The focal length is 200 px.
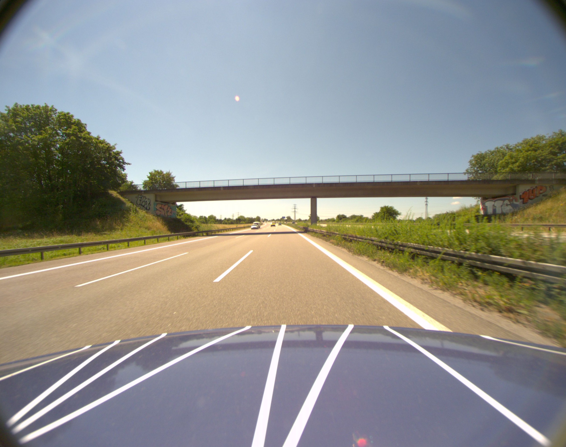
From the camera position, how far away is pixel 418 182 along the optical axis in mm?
27032

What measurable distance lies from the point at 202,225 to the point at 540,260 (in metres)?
44.5

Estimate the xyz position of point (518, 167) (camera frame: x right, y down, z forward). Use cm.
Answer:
(4138, -1020, 3508)

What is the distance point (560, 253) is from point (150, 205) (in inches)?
1571

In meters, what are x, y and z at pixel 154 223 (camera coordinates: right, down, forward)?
(-18.95, -0.35, 28.99)

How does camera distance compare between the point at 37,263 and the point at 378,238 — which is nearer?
the point at 378,238

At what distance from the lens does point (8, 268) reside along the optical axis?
937 cm

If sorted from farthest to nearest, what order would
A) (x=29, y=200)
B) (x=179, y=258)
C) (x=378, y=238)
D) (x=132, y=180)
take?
1. (x=132, y=180)
2. (x=29, y=200)
3. (x=179, y=258)
4. (x=378, y=238)

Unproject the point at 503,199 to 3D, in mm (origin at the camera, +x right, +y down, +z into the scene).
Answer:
(30769, -3698, 27893)

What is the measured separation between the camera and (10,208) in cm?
2264

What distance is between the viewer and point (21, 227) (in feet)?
77.9

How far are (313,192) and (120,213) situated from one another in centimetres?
2802

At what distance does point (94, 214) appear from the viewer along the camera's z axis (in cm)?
2597

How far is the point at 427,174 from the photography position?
27128 mm

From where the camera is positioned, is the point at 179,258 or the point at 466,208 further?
the point at 466,208

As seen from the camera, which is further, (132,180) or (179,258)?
(132,180)

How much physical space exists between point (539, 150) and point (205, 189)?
184 feet

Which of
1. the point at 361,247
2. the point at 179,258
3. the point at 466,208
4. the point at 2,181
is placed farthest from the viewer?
the point at 466,208

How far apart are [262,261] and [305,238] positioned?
1186cm

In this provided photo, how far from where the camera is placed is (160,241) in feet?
79.0

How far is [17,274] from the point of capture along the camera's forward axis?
7.99 metres

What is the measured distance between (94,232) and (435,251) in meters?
32.7

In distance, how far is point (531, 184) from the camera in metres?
25.3
